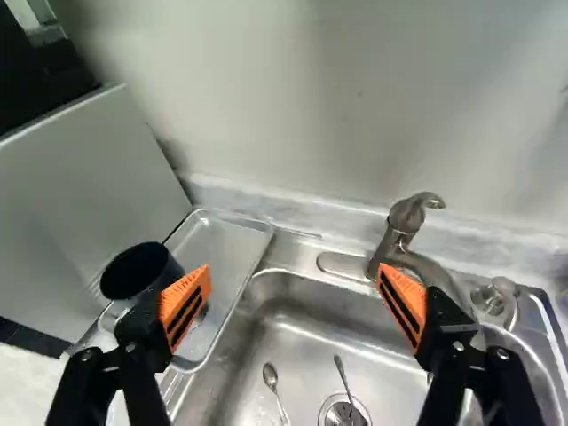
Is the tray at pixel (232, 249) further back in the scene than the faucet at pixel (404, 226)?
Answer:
yes
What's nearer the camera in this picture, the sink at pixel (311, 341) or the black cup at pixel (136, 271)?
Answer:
the black cup
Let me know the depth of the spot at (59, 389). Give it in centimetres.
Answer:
8.5 centimetres
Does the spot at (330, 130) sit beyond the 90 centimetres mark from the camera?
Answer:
no
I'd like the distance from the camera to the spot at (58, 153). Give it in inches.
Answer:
11.2 inches
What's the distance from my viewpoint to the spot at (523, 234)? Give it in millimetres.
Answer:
378 millimetres
